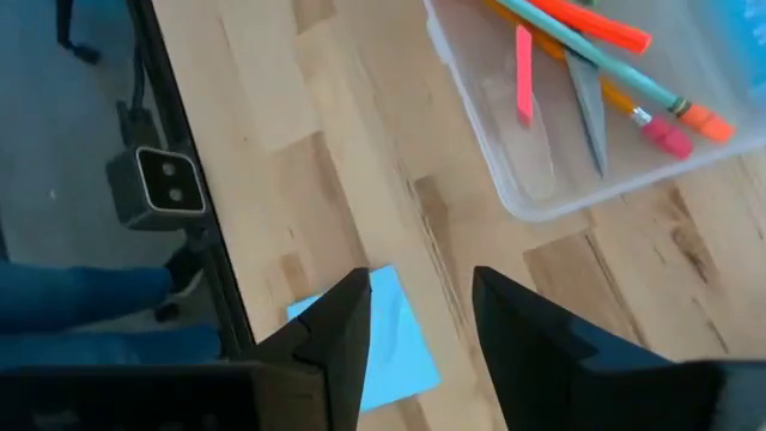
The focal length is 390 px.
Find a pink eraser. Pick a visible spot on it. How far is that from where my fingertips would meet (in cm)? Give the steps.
Where the fingertips would meet: pixel (426, 283), depth ≈ 10.9 cm
Pink eraser: pixel (522, 34), depth ≈ 22.5 cm
Forward = object depth - fingertip depth = 22.5 - 10.9 = 11.6 cm
Right of the fingertips ≈ 6.8 cm
Down from the fingertips ≈ -12.6 cm
Distance = √(forward² + right² + down²) = √(11.6² + 6.8² + (-12.6)²) = 18.4 cm
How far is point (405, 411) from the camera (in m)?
0.24
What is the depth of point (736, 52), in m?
0.20
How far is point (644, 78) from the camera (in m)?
0.19
